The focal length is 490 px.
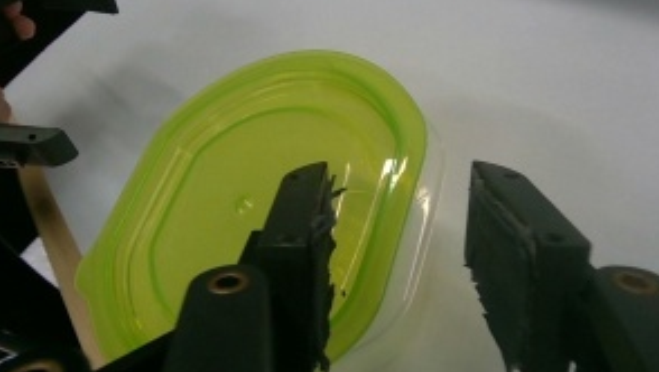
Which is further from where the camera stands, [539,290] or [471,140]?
[471,140]

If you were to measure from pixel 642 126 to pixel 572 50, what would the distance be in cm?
4.3

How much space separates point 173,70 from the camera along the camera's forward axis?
31.2 cm

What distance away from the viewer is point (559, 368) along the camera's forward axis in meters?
0.076

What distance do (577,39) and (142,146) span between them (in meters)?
0.232

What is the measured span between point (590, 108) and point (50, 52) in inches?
16.69

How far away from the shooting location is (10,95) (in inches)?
16.33

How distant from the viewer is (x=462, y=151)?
0.598 ft

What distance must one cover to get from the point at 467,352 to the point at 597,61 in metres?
0.114

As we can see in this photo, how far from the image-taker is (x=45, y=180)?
0.319m

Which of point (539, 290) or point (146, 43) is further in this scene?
point (146, 43)

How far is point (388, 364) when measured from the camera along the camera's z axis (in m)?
0.159

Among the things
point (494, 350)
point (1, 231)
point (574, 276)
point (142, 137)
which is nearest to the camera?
point (574, 276)

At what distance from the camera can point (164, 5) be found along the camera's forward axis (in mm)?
365

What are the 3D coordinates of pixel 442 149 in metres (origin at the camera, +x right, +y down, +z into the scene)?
(0.044, -0.014, 0.187)

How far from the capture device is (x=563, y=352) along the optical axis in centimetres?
7.5

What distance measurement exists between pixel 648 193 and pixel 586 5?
0.282 ft

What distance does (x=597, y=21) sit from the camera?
0.179 meters

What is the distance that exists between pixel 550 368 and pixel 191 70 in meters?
0.274

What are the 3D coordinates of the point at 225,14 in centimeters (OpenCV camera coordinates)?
(-6.6, -11.1, 31.5)

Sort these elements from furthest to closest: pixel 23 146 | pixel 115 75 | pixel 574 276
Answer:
pixel 115 75 > pixel 23 146 > pixel 574 276

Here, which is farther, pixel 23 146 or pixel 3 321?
pixel 3 321

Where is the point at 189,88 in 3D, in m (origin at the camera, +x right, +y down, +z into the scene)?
(-0.083, -0.058, 0.294)
